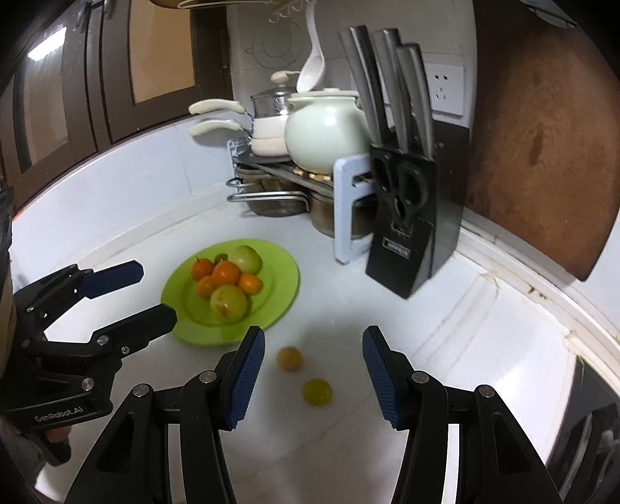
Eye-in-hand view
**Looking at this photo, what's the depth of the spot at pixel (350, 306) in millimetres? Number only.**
317

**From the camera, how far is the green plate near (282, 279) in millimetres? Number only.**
343

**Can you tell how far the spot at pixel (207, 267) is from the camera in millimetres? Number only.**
348

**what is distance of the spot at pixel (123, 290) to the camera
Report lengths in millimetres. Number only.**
356

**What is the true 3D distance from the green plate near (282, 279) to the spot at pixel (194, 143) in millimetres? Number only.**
432

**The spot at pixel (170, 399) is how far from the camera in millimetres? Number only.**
65

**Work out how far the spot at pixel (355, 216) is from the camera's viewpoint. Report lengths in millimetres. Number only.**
397

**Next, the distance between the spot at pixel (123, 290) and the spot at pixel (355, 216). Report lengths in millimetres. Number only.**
463

